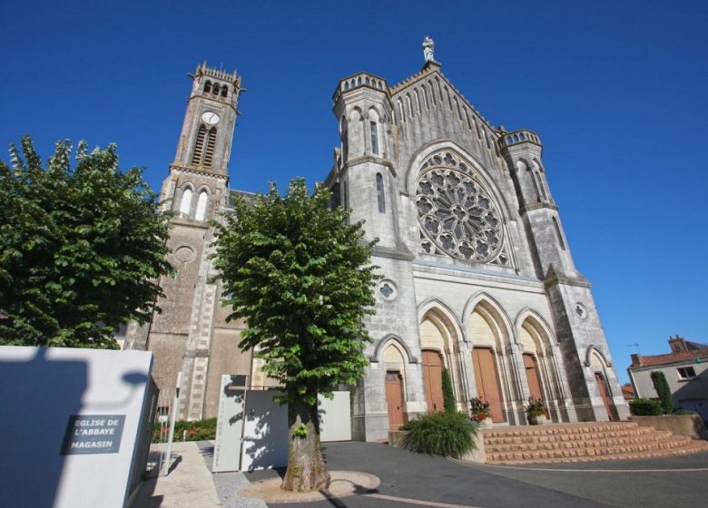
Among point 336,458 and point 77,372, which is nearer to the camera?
point 77,372

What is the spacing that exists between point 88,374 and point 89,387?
179mm

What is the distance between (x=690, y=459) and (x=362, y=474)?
10.6 m

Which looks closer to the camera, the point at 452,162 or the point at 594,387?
the point at 594,387

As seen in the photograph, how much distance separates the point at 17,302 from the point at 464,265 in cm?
1847

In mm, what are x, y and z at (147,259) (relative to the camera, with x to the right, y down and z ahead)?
(-5731, 164, 10062)

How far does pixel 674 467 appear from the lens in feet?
32.9

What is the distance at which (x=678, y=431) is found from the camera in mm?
15188

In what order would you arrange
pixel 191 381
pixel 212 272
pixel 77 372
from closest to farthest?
pixel 77 372, pixel 191 381, pixel 212 272

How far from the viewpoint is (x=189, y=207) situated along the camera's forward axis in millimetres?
28406

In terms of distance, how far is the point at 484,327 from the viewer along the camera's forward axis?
62.4ft

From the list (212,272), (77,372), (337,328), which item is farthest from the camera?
(212,272)

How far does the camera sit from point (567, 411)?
1769 cm

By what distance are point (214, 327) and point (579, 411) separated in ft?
68.9

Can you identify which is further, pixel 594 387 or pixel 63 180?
pixel 594 387

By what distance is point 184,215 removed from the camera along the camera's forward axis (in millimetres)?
26844

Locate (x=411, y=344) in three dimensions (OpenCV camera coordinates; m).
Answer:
(2.45, 3.84, 15.40)

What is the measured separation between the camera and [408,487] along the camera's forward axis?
24.6 ft

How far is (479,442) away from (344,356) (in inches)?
221

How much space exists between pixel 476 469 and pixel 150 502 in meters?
7.48

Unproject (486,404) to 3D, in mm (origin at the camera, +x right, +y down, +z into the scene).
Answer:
(5299, 6028, 14547)

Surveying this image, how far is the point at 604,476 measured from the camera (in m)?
8.84

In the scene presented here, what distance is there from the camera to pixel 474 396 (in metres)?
16.3
